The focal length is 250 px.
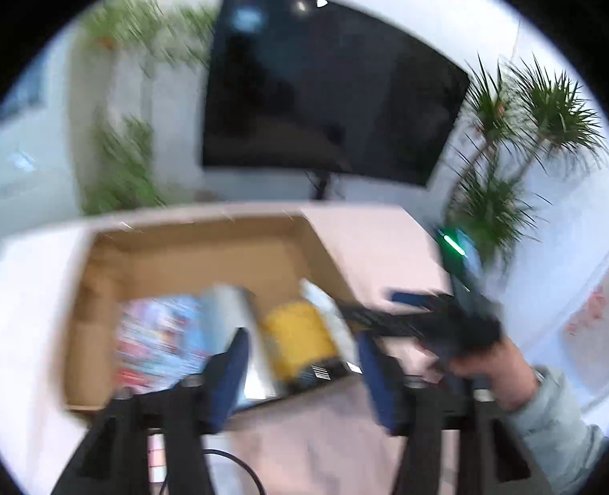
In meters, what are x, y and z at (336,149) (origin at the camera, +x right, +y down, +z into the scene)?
(0.121, -0.378, 0.892)

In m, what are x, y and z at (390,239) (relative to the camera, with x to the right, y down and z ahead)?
(0.253, -0.026, 0.692)

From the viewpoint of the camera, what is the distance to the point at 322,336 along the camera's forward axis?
292mm

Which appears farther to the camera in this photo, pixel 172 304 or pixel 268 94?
pixel 268 94

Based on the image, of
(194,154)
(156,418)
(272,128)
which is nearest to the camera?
(156,418)

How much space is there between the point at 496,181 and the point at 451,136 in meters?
0.34

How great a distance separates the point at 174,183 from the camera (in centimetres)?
102.5

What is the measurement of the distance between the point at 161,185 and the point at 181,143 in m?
0.22

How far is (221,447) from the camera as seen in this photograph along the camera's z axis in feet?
0.70

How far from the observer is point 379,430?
0.28m

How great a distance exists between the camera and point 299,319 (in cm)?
30.8

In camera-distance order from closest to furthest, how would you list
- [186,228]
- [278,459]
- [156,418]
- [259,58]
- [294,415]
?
[156,418] < [278,459] < [294,415] < [186,228] < [259,58]

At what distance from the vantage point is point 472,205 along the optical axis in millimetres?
1093

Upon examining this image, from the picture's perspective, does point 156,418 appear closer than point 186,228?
Yes

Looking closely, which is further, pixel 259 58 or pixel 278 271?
pixel 259 58

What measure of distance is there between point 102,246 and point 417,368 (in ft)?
2.05

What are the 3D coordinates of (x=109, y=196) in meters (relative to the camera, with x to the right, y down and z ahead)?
(-0.732, -0.207, 0.700)

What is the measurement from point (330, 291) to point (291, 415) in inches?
8.65

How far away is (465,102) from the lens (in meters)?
0.89

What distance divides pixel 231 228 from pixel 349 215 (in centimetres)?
39.0

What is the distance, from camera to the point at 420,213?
1.53m

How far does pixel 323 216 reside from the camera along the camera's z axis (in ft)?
2.26

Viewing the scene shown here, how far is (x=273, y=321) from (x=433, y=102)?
1.10 m
